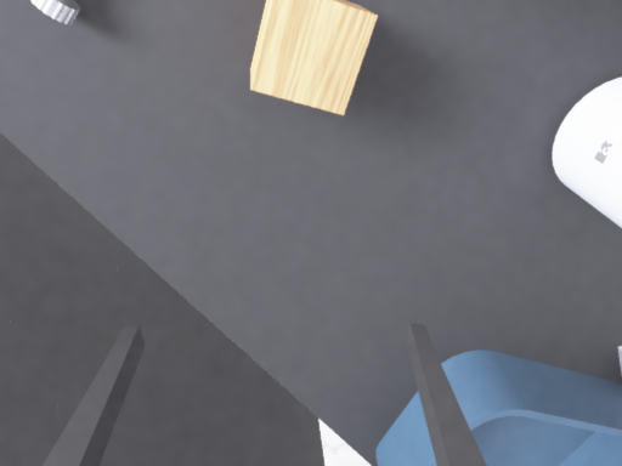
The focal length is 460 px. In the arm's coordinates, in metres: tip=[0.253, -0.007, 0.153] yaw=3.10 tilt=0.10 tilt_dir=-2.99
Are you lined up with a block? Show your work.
Block: at (311, 51)
Where the gripper would land: (265, 168)
Offset right in the image ≈ 0.022 m
Offset up in the image ≈ 0.073 m
Image right, in the arm's axes = (cos(yaw), sin(yaw)) = (cos(3.10), sin(3.10)) = (-0.999, 0.042)
Image up, in the arm's axes = (-sin(yaw), cos(yaw)) = (-0.042, -0.999)
Move = offset right * image right + offset up * image up = 0.022 * (-0.999, 0.042) + 0.073 * (-0.042, -0.999) = (-0.025, -0.072) m
Target = tip + move = (0.253, -0.007) + (-0.025, -0.072) = (0.228, -0.079) m
Length of the move = sqrt((-0.025)^2 + (-0.072)^2) = 0.076 m
Lined up (within 0.02 m)? 0.076 >= 0.02, so no
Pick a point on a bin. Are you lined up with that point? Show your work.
Bin: at (518, 393)
Where the gripper would land: (265, 168)
Offset right in the image ≈ 0.176 m
Offset up in the image ≈ -0.169 m
Image right, in the arm's axes = (cos(yaw), sin(yaw)) = (cos(3.10), sin(3.10)) = (-0.999, 0.042)
Image up, in the arm's axes = (-sin(yaw), cos(yaw)) = (-0.042, -0.999)
Move = offset right * image right + offset up * image up = 0.176 * (-0.999, 0.042) + (-0.169) * (-0.042, -0.999) = (-0.169, 0.176) m
Target = tip + move = (0.253, -0.007) + (-0.169, 0.176) = (0.084, 0.169) m
Length of the move = sqrt((-0.169)^2 + 0.176^2) = 0.244 m
Lined up (within 0.02 m)? 0.244 >= 0.02, so no
